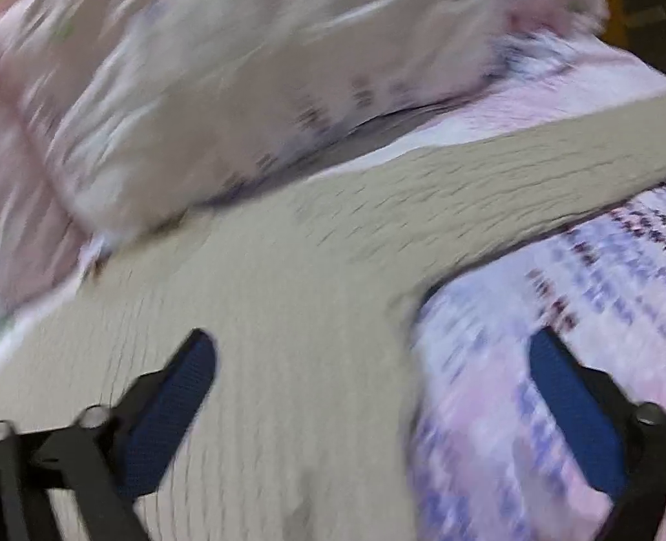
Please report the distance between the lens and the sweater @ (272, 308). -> 0.266 meters
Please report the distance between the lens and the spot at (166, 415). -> 0.086 meters
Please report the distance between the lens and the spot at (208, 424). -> 0.223 meters
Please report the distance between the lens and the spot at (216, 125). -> 0.313 meters
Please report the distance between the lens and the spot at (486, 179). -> 0.248 meters
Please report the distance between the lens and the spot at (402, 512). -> 0.140 meters
